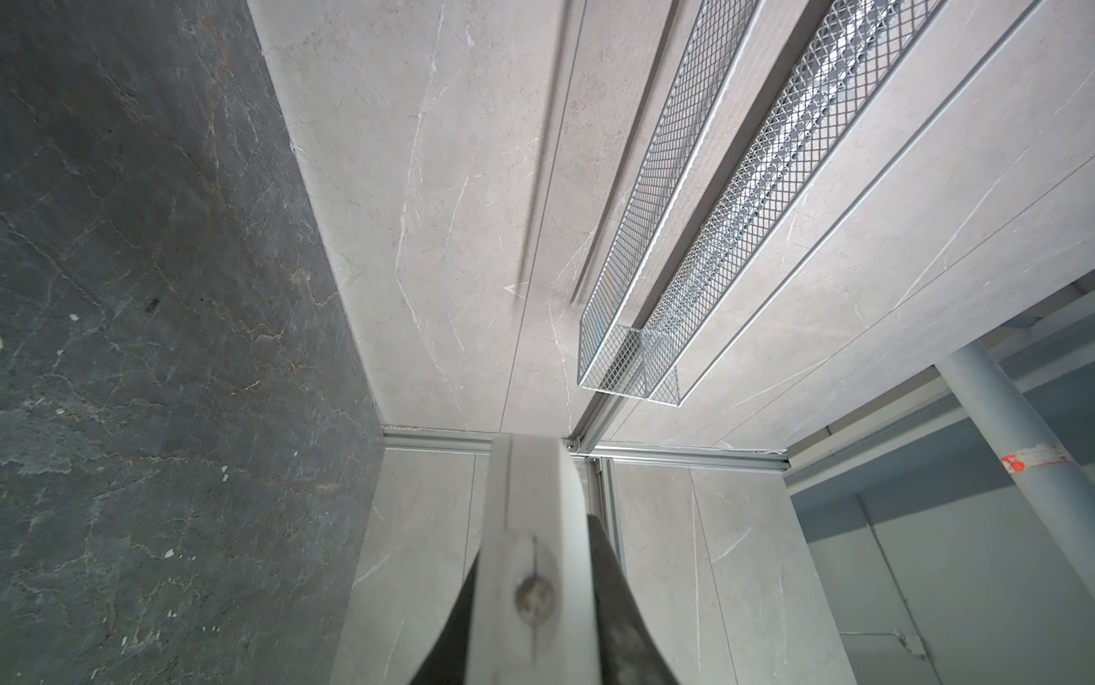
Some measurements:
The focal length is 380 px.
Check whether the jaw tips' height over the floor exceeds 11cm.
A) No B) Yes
B)
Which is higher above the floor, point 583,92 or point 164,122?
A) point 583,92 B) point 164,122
A)
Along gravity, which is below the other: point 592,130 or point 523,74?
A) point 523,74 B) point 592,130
A)
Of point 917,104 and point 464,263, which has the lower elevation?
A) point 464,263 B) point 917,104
A)
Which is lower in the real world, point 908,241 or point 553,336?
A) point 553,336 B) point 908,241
A)
